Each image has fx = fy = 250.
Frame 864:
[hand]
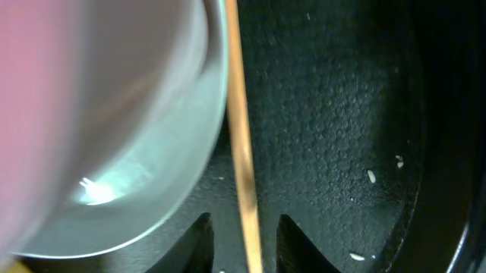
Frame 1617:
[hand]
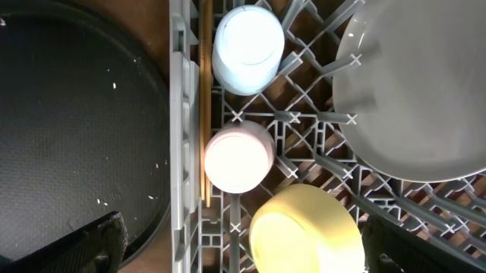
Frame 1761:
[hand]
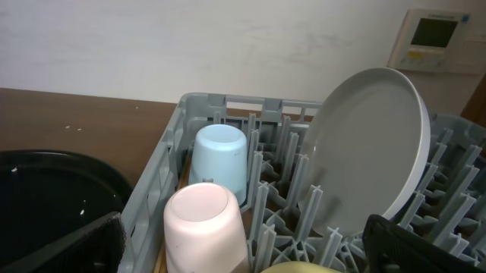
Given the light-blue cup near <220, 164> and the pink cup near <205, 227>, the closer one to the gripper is the pink cup.
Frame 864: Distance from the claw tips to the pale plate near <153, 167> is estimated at 4.8 cm.
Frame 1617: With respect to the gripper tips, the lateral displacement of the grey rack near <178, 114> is 5.5 cm to the left.
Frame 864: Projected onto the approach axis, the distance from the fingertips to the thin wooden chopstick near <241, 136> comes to 2.1 cm.
